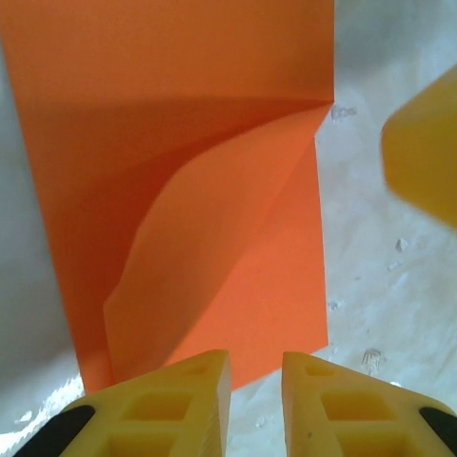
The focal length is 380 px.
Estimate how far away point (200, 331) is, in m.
0.128
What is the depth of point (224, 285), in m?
0.131
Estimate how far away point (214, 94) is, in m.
0.119
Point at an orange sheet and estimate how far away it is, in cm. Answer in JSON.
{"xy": [171, 114], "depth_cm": 11.2}
